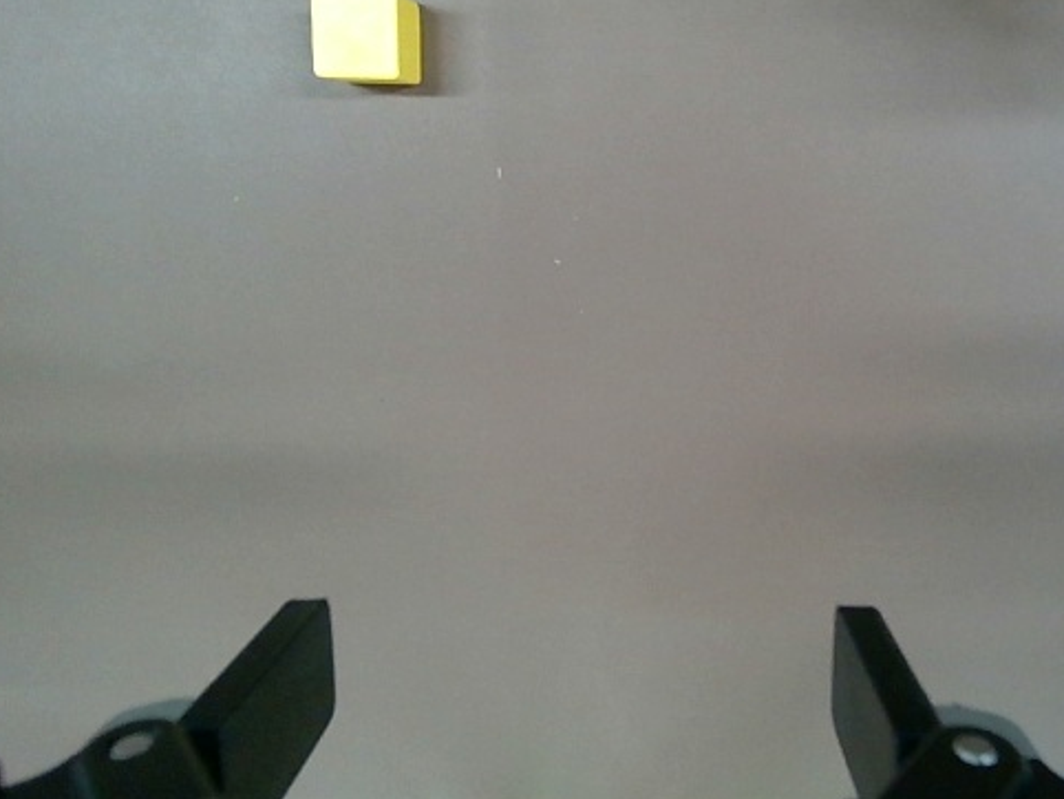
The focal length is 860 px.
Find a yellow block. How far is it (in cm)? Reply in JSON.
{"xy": [367, 32], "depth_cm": 48.5}
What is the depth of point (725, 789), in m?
0.63
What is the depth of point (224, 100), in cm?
54.1
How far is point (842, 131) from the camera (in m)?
0.54
